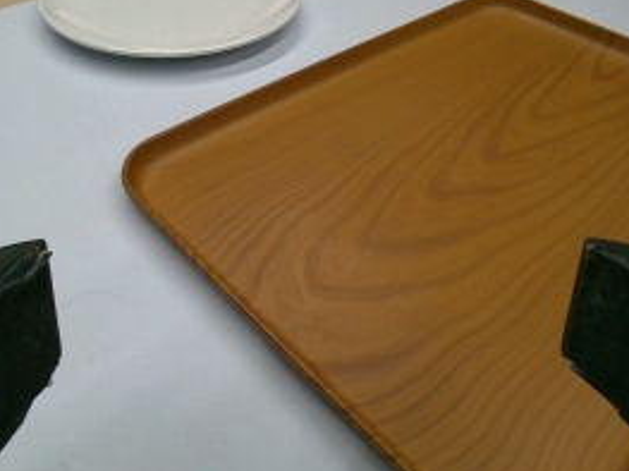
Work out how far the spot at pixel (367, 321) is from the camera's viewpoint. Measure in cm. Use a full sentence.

Seen from the camera, the spot at pixel (367, 321) lies at a depth of 22.6 cm.

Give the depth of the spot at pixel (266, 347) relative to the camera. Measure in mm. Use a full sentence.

In camera coordinates, the spot at pixel (266, 347) has a depth of 215 mm.

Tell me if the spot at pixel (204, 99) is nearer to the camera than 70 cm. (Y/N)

Y.

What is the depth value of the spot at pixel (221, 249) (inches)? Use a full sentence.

The spot at pixel (221, 249) appears at a camera distance of 9.7 in.

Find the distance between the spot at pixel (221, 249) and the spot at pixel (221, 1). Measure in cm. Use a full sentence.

The segment joining the spot at pixel (221, 249) and the spot at pixel (221, 1) has a length of 27.1 cm.

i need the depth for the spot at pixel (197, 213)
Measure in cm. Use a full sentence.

The spot at pixel (197, 213) sits 26.0 cm from the camera.

